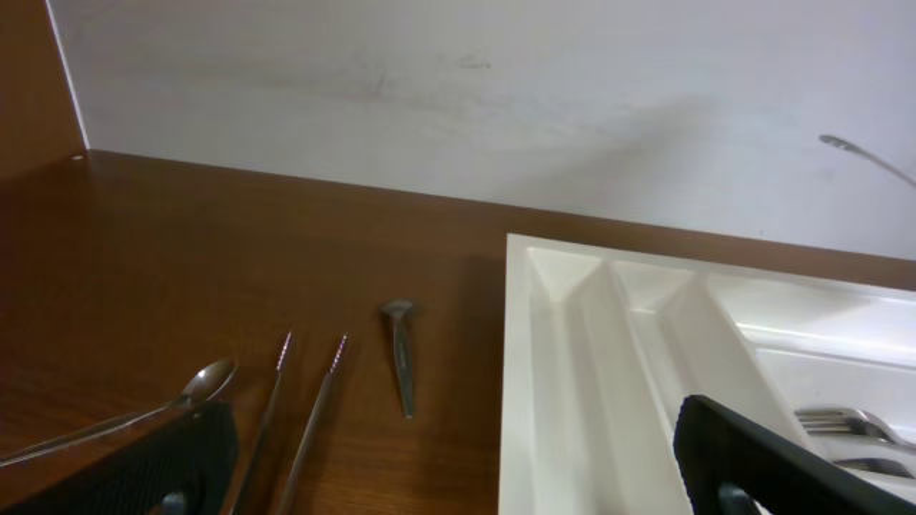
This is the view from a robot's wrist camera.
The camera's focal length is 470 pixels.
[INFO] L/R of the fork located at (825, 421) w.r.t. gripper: right
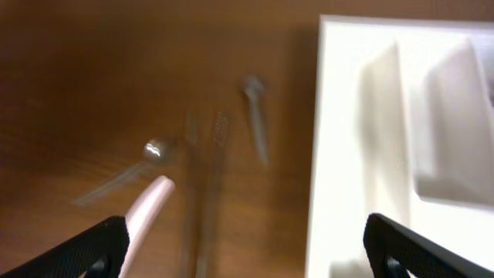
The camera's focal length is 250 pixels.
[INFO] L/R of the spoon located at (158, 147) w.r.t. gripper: left
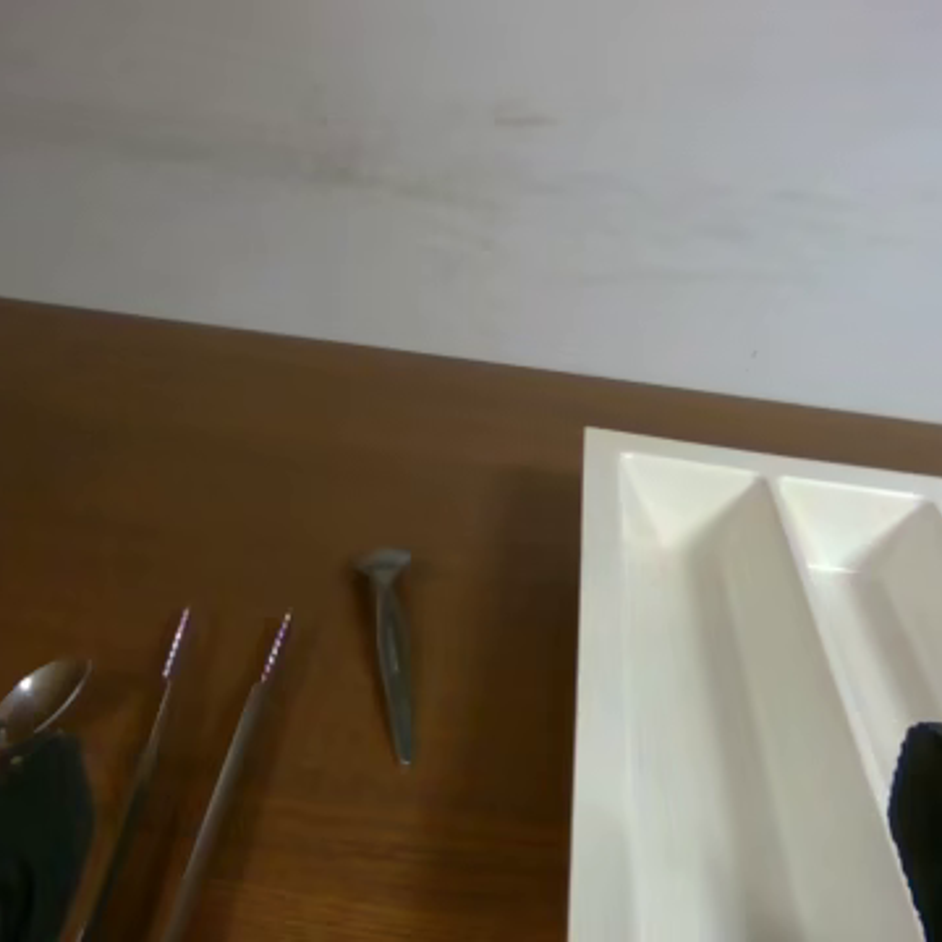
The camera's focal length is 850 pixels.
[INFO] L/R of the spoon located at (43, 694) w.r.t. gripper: left
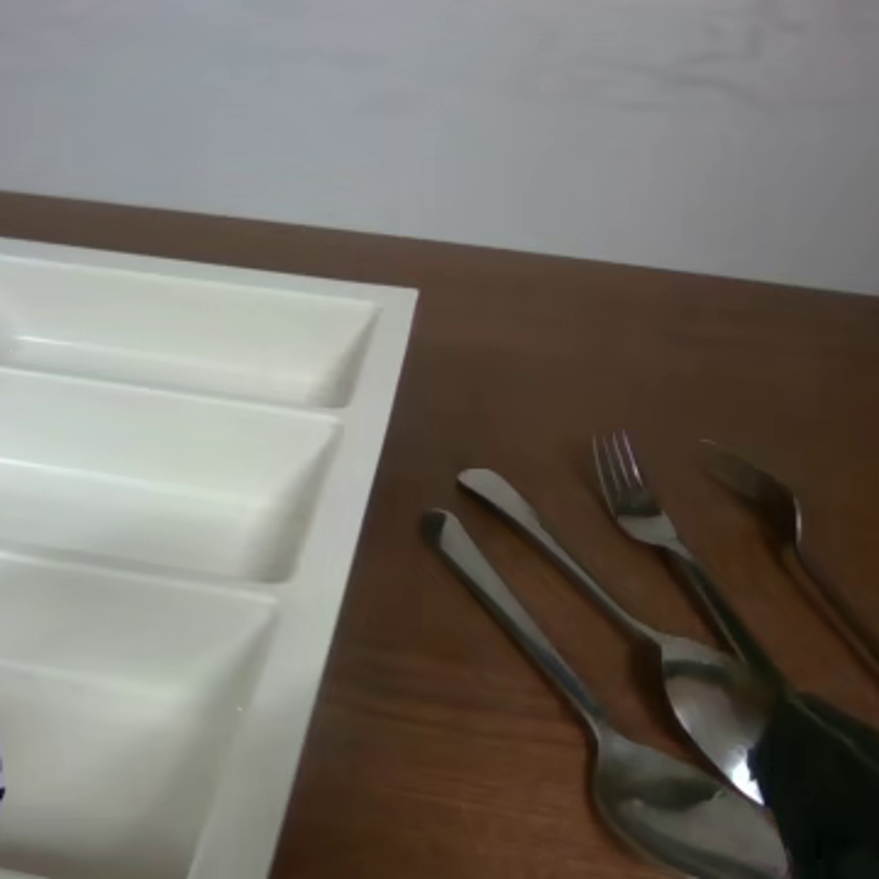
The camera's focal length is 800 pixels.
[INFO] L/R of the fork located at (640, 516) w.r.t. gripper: right
